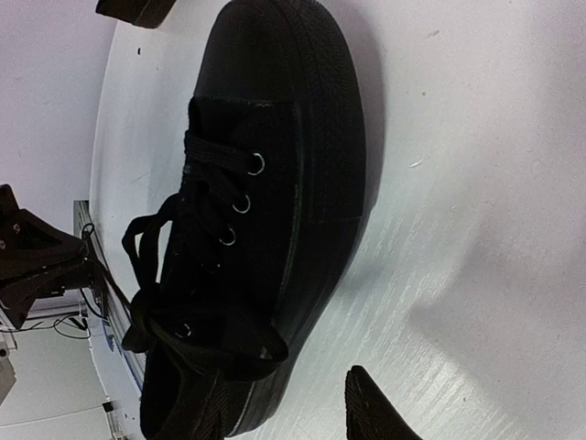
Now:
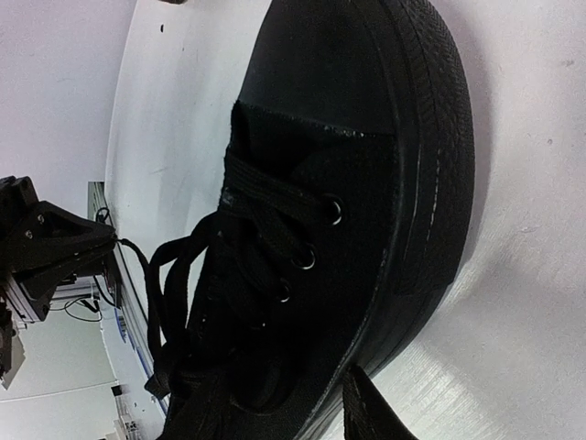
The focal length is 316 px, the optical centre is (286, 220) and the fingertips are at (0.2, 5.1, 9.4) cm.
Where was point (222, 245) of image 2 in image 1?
[184, 205]
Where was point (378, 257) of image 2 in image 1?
[292, 191]
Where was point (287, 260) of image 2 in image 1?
[230, 206]
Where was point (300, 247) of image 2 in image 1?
[238, 193]
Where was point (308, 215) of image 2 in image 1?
[241, 167]
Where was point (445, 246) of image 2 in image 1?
[343, 179]
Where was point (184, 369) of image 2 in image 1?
[156, 307]
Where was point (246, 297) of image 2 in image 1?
[201, 242]
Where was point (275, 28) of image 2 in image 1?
[215, 41]
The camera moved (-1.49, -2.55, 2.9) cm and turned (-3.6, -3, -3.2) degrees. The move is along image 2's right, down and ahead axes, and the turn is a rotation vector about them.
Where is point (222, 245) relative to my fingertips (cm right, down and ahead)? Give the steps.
Match in image 1: (184, 205)
Lens distortion: small
Corrected for the turn = (184, 205) rotated by (3.6, 3, 3.2) degrees = (203, 180)
Disparity in y = 180 - 245 = -65 px
Pixels from centre = 180 - 220 = -40 px
Depth = (focal length * move down - pixels from centre * move ahead) / disparity = (316 * (-2.55) - (-40) * 2.9) / (-65) = (-805.8 - (-116)) / (-65) = -689.8 / (-65) = 10.6 cm
Right of the camera = (x - centre x) * depth / focal length = (222 - 286) * 10.6 / 316 = -2.1 cm
Down from the camera = (y - centre y) * depth / focal length = (245 - 220) * 10.6 / 316 = 0.8 cm
Offset = (right, down, depth) - fingertips = (-2.1, 0.8, 10.6) - (0.2, 5.1, 9.4) = (-2.3, -4.3, 1.2) cm
If I closed now, would that point be between the fingertips? no
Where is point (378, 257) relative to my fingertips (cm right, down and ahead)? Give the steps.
Match in image 1: (292, 191)
Lens distortion: small
Corrected for the turn = (292, 191) rotated by (3.6, 3, 3.2) degrees = (311, 172)
Disparity in y = 172 - 257 = -85 px
Pixels from centre = 172 - 220 = -48 px
Depth = (focal length * move down - pixels from centre * move ahead) / disparity = (316 * (-2.55) - (-48) * 2.9) / (-85) = (-805.8 - (-139.2)) / (-85) = -666.6 / (-85) = 7.8 cm
Right of the camera = (x - centre x) * depth / focal length = (378 - 286) * 7.8 / 316 = 2.3 cm
Down from the camera = (y - centre y) * depth / focal length = (257 - 220) * 7.8 / 316 = 0.9 cm
Offset = (right, down, depth) - fingertips = (2.3, 0.9, 7.8) - (0.2, 5.1, 9.4) = (2.1, -4.2, -1.6) cm
If I closed now, would that point be between the fingertips? no
